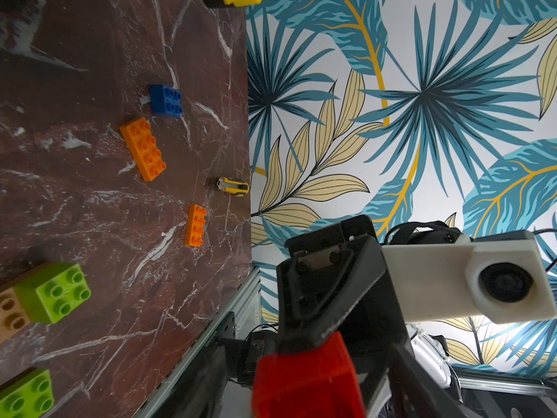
### What lateral and vertical jog brings the TCP onto the line toward the blue four-stud brick at (166, 97)? I need it in inches. A rough figure will do. Reply in plain English.
7 in to the left and 3 in up, then it's aligned.

### camera image wise should i go up or down to be aiming at the orange oblong brick at (140, 140)
Reply in plain English.
Go up to aim at the orange oblong brick at (140, 140).

### how far left-right is the orange oblong brick at (140, 140) relative to the hand
I need it in inches. A rough figure will do. Reply in plain English.
Approximately 8 in to the left.

### How deep is the blue four-stud brick at (166, 97) relative to the fingertips, in the gripper's pointing direction? I need it in inches. A rough figure will do. Reply in plain English.
Estimated 11 in.

### Camera view: the lime green lego brick at (55, 290) left or right of the gripper? Reply in plain English.
Left, that's it.

